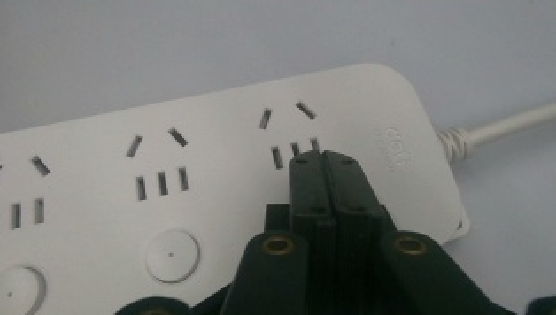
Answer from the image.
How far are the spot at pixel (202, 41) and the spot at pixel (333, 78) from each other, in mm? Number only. 74
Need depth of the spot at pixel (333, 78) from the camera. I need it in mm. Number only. 132
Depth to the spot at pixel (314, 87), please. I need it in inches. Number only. 5.1
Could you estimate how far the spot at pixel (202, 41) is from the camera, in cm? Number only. 17.6
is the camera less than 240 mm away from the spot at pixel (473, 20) yes
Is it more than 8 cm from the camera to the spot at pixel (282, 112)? yes
